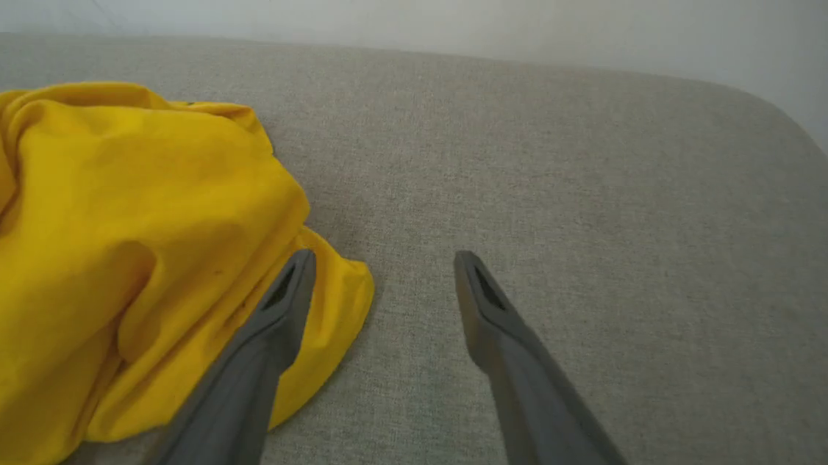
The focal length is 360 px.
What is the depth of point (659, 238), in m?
0.213
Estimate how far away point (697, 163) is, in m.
0.254
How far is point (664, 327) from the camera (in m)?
0.180
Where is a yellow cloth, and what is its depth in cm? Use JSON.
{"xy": [101, 179], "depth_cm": 11.8}
